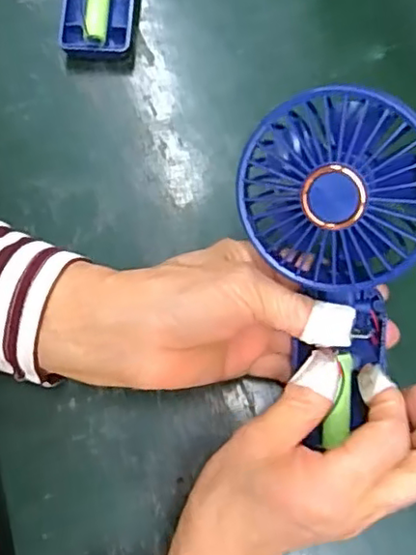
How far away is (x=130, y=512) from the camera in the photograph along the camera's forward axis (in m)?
0.334

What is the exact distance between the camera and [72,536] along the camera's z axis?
1.087 feet

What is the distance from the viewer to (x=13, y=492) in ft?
1.112

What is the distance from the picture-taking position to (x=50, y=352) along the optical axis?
0.281 meters

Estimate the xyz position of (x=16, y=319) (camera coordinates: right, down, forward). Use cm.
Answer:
(-8.7, 1.9, 28.0)

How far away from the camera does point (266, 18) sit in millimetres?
403

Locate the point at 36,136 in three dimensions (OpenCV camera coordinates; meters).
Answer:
(-0.108, -0.088, 0.390)

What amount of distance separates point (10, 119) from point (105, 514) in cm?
24.8

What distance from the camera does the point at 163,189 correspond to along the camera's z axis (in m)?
0.377

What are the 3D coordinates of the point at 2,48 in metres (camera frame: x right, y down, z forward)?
(-0.134, -0.148, 0.404)

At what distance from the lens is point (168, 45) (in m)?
0.401

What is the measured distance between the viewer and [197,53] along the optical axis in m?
0.402

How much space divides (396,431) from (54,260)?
17.1cm

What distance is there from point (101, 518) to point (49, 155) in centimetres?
21.9

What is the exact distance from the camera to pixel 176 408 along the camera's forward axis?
348 mm

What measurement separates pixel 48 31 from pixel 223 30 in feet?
0.374

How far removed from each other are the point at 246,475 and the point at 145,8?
1.018 feet
